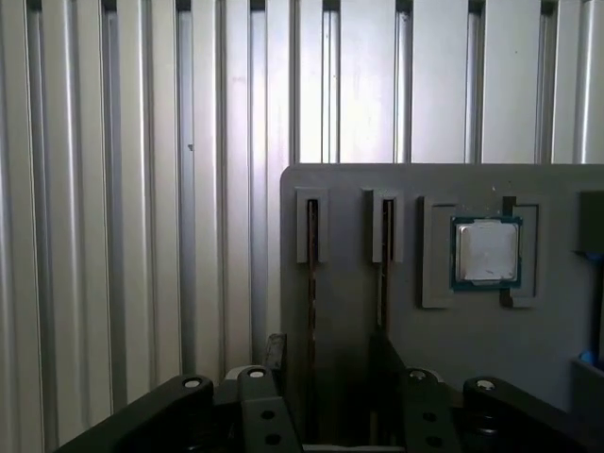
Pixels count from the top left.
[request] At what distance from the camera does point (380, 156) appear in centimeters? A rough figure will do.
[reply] 20
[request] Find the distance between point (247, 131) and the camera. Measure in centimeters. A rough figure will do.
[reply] 20
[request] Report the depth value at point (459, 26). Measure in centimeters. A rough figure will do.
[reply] 20
